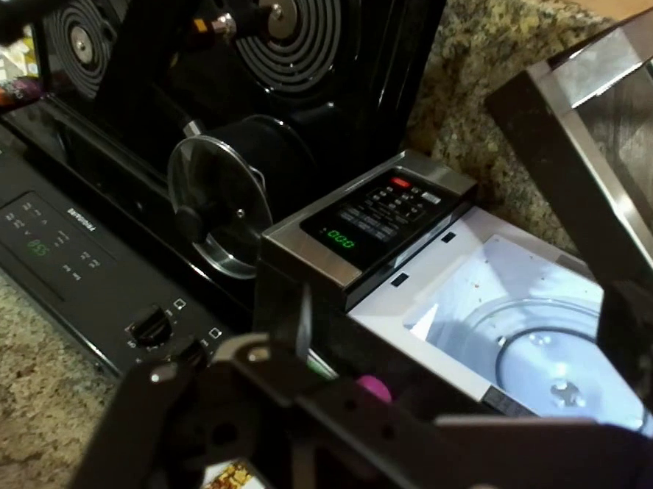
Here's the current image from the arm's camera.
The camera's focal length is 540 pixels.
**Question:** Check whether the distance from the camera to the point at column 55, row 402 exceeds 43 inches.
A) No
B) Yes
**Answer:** A

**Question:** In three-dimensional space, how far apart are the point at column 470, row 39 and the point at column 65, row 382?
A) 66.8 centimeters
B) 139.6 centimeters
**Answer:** A

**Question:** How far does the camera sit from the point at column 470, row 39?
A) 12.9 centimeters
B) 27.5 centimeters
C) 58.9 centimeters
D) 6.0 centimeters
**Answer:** C

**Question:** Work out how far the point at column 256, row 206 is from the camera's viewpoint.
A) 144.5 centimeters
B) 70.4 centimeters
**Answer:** B

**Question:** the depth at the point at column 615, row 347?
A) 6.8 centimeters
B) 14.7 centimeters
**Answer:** B

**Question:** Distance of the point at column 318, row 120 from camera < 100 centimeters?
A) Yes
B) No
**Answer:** A

